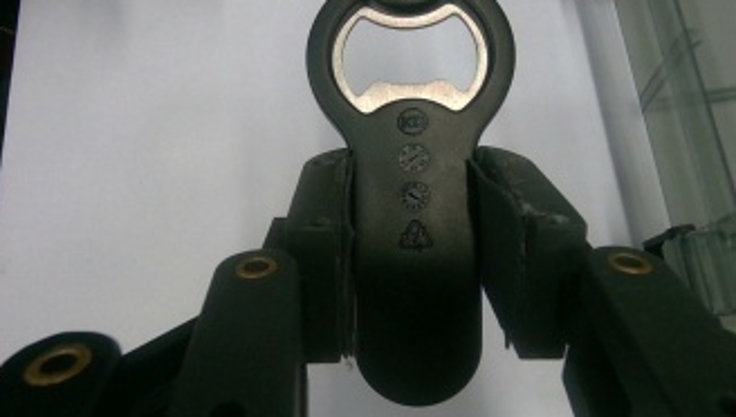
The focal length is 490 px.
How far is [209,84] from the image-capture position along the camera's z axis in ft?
0.656

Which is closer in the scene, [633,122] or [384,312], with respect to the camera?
[384,312]

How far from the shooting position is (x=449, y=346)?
89mm

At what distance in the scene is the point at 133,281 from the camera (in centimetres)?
18.5

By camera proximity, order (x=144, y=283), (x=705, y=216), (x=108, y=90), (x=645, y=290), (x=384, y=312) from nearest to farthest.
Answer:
(x=645, y=290) → (x=384, y=312) → (x=705, y=216) → (x=144, y=283) → (x=108, y=90)

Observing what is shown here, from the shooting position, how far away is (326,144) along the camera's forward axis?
0.182 m

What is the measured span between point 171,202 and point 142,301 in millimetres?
38

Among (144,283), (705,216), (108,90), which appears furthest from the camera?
(108,90)

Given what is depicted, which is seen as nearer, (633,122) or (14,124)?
(633,122)

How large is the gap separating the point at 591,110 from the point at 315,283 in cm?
13.0

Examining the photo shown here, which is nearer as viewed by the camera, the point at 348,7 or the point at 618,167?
the point at 348,7

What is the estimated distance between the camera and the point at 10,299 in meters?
0.194

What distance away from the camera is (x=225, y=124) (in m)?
0.194

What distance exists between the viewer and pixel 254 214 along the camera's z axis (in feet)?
0.594

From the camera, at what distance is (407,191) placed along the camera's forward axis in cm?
9.1

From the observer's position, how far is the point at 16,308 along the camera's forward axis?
0.630ft

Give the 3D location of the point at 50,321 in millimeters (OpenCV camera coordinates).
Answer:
(-121, 43, 188)

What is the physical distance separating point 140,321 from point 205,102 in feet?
0.290

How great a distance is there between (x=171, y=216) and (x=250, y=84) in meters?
0.060

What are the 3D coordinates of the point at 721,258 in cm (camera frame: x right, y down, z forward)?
(8.5, 1.2, 11.4)

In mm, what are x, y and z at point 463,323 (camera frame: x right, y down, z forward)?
(17, 21, 89)

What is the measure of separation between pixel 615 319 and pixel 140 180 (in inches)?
7.21
